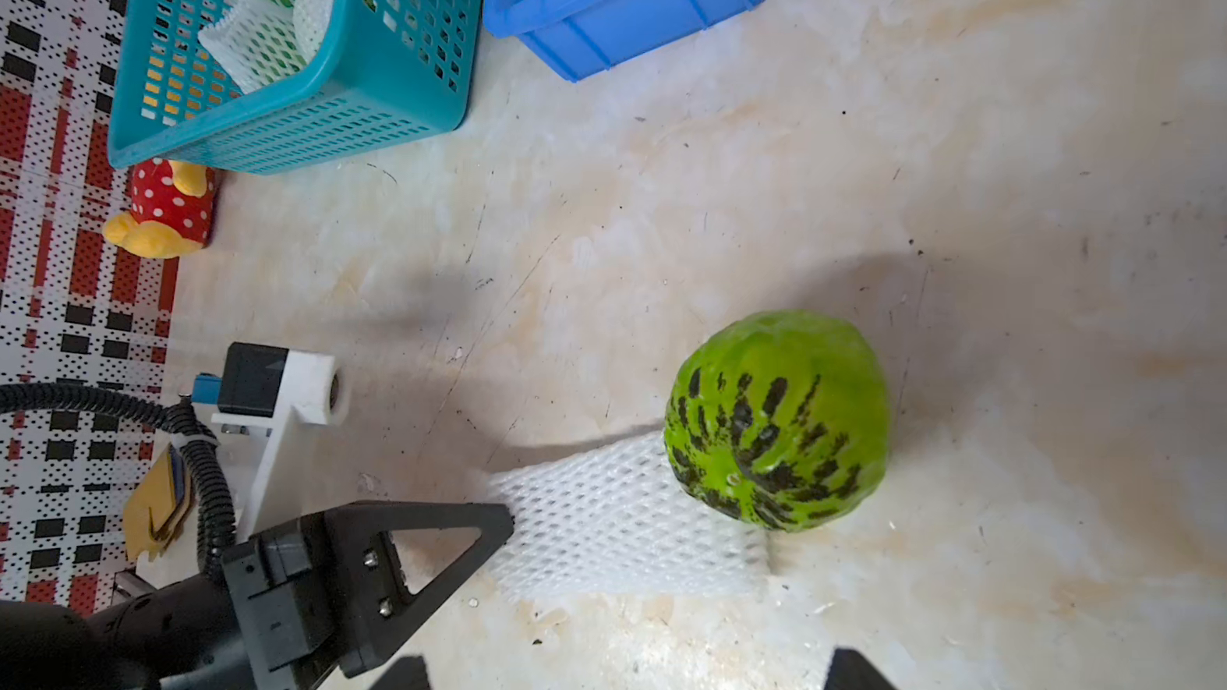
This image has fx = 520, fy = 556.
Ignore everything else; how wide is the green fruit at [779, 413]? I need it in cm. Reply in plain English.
About 7.0 cm.

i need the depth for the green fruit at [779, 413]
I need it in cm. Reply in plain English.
Around 15.7 cm.

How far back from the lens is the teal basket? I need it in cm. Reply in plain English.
Depth: 29.3 cm.

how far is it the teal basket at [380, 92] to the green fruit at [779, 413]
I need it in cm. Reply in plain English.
They're about 28.0 cm apart.

